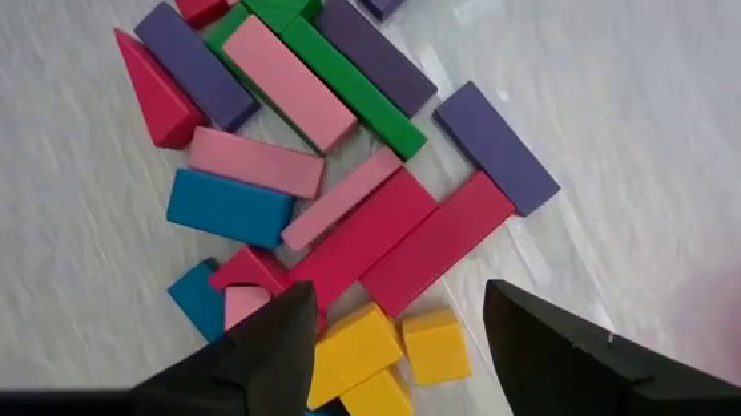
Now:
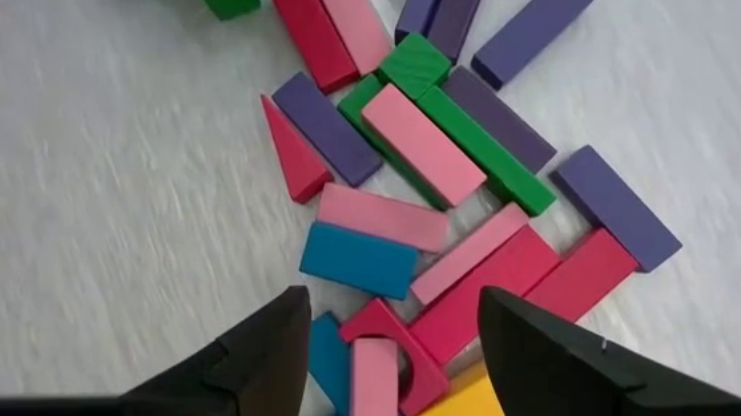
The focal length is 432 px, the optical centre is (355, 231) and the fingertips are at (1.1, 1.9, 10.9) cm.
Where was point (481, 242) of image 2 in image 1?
[354, 187]
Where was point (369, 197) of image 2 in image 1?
[242, 141]
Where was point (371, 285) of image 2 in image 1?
[243, 234]
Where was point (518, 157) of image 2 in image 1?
[390, 98]
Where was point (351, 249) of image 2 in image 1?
[219, 197]
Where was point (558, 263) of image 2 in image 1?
[435, 208]
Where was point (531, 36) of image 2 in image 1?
out of view
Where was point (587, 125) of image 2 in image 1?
[475, 57]
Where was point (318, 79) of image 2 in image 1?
[183, 9]
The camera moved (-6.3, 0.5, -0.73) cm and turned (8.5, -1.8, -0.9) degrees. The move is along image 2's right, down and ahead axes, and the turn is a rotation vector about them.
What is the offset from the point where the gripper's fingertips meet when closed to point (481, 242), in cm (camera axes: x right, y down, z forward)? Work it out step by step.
In image 1: (354, 187)
Lens distortion: small
Without the rotation = (354, 187) rotated by (-8.5, 1.8, 0.9) degrees = (368, 251)
Disparity in x = 368 − 481 = -113 px
Pixels from centre = 368 − 355 = 13 px
Depth = (focal length × move right − pixels from centre × move ahead) / disparity = (432 × (-6.3) − 13 × (-0.73)) / (-113) = (-2721.6 − (-9.49)) / (-113) = -2712.11 / (-113) = 24.0 cm
Right of the camera = (x − centre x) × depth / focal length = (481 − 355) × 24.0 / 432 = 7.0 cm
Down from the camera = (y − centre y) × depth / focal length = (242 − 231) × 24.0 / 432 = 0.6 cm
From the fingertips = (right, down, depth) − fingertips = (7.0, 0.6, 24.0) − (1.1, 1.9, 10.9) = (5.9, -1.3, 13.1) cm
Between the fingers? no
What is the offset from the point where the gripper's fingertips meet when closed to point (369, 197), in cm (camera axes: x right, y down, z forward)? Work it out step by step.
In image 1: (242, 141)
Lens distortion: small
Without the rotation = (242, 141) rotated by (-8.5, 1.8, 0.9) degrees = (259, 205)
Disparity in x = 259 − 369 = -110 px
Pixels from centre = 259 − 355 = -96 px
Depth = (focal length × move right − pixels from centre × move ahead) / disparity = (432 × (-6.3) − (-96) × (-0.73)) / (-110) = (-2721.6 − 70.08) / (-110) = -2791.68 / (-110) = 25.4 cm
Right of the camera = (x − centre x) × depth / focal length = (369 − 355) × 25.4 / 432 = 0.8 cm
Down from the camera = (y − centre y) × depth / focal length = (197 − 231) × 25.4 / 432 = -2.0 cm
From the fingertips = (right, down, depth) − fingertips = (0.8, -2.0, 25.4) − (1.1, 1.9, 10.9) = (-0.3, -3.9, 14.5) cm
Between the fingers? no
